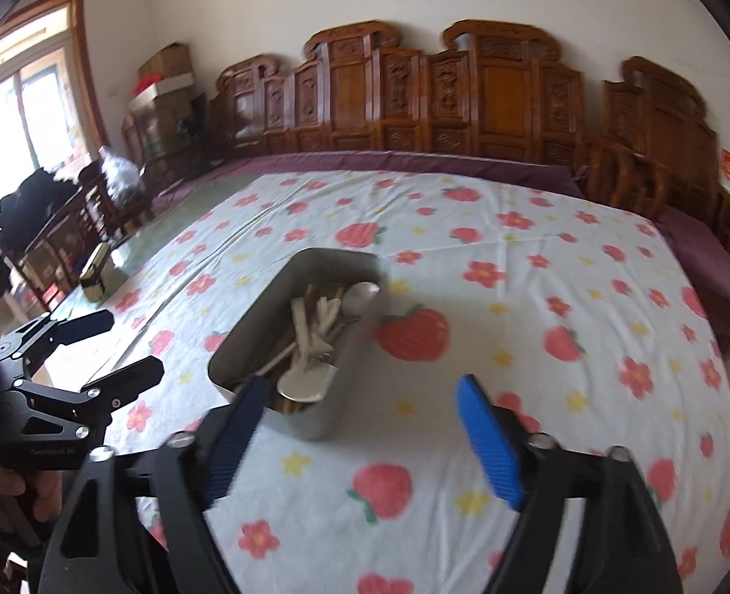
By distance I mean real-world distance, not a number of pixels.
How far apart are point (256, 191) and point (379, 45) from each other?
978 mm

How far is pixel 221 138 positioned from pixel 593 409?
2151 mm

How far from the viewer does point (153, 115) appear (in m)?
1.29

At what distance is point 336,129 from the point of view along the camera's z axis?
1.33 meters

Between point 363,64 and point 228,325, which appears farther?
point 363,64

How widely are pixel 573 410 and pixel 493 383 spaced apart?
8.9cm

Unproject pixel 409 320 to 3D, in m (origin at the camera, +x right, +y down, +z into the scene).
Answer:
(0.050, 0.027, 0.337)

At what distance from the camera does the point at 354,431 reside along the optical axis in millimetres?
246

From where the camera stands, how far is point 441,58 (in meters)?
0.97

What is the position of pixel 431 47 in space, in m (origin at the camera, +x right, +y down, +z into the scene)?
(0.296, -1.102, 0.976)

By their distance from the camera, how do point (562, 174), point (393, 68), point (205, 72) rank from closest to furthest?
point (562, 174) → point (393, 68) → point (205, 72)

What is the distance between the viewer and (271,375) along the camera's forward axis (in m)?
0.29

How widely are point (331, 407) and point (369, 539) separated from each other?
0.375 feet

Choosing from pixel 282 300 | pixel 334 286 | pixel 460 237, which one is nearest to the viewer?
pixel 282 300

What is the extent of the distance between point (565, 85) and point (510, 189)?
82.8cm

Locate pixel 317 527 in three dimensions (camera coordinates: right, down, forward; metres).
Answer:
(-0.036, 0.178, 0.183)

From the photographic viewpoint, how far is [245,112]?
1471 mm

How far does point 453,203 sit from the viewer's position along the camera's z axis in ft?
1.78

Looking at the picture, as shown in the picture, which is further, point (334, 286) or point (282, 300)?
point (334, 286)

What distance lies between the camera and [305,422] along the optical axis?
21.5 centimetres

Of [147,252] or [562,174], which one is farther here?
[562,174]

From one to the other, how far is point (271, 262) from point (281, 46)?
1.54 m

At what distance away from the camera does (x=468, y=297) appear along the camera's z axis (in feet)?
1.16
